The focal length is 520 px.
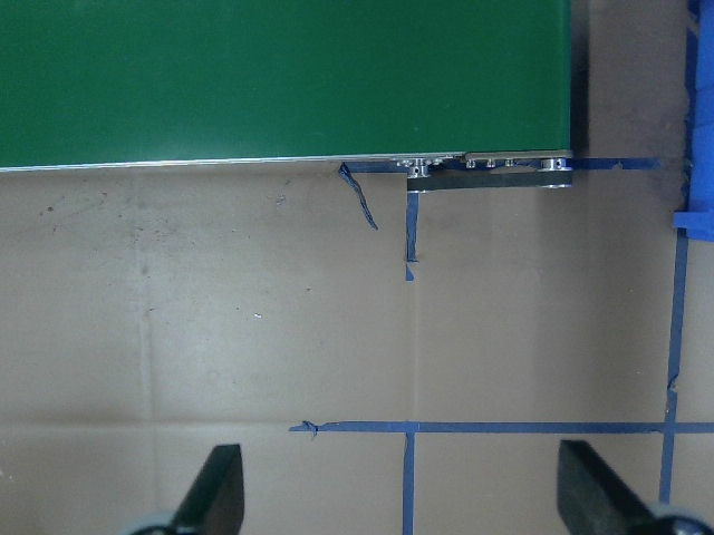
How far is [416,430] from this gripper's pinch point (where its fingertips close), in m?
0.340

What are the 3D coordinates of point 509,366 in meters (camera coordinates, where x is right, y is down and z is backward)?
(0.137, 0.090, -0.475)

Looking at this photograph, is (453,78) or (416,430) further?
(416,430)

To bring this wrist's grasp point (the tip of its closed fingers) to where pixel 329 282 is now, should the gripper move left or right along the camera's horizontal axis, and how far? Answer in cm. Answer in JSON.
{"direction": "left", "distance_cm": 3.9}

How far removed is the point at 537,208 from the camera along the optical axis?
0.458m

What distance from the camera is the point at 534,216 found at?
45.9 cm

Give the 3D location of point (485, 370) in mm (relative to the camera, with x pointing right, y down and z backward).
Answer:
(116, 95, -476)

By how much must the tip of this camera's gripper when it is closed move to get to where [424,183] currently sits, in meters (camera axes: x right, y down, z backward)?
(0.040, -0.124, -0.251)

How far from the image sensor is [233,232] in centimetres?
47.0

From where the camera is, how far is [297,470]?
0.493m

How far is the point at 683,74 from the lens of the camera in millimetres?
441

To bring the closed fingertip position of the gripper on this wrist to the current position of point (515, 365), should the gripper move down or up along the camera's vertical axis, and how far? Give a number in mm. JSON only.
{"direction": "down", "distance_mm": 32}

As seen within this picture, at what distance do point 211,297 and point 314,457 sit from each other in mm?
179

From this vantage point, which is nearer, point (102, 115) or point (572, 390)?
point (102, 115)

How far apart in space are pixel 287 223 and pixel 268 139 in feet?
0.311

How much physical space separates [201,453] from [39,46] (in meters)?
0.372

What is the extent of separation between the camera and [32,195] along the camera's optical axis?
47.2 cm

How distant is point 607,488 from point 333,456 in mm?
402

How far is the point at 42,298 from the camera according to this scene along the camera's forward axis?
1.583 feet

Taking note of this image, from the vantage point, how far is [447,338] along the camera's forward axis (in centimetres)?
47.4

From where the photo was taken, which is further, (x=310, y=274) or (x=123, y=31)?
(x=310, y=274)

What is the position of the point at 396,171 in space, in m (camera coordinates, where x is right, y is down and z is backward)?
(0.033, -0.085, -0.459)

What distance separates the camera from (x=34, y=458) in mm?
501

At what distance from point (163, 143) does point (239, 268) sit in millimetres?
130

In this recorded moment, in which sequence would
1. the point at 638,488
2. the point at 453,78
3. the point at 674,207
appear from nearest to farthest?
the point at 453,78 → the point at 674,207 → the point at 638,488

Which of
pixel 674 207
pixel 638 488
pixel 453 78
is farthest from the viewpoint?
pixel 638 488

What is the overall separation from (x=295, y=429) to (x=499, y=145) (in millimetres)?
311
